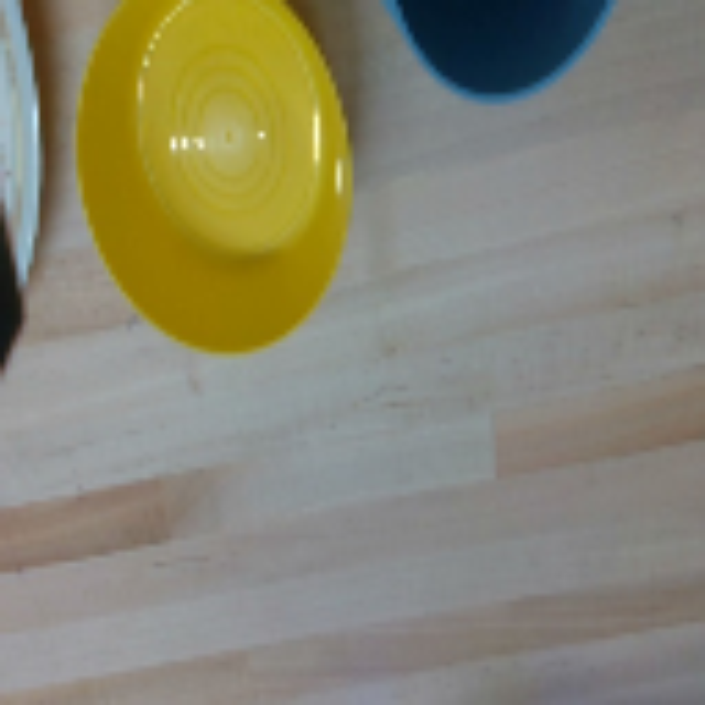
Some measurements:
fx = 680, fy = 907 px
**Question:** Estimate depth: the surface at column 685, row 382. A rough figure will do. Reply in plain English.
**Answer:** It's about 0.38 meters away.

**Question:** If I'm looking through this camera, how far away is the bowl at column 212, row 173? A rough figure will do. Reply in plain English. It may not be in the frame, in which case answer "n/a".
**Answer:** Approximately 0.33 meters.

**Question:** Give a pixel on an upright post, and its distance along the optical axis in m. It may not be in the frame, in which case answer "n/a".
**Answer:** n/a

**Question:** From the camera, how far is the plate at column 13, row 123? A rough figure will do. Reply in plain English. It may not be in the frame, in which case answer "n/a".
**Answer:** Roughly 0.32 meters from the viewpoint.

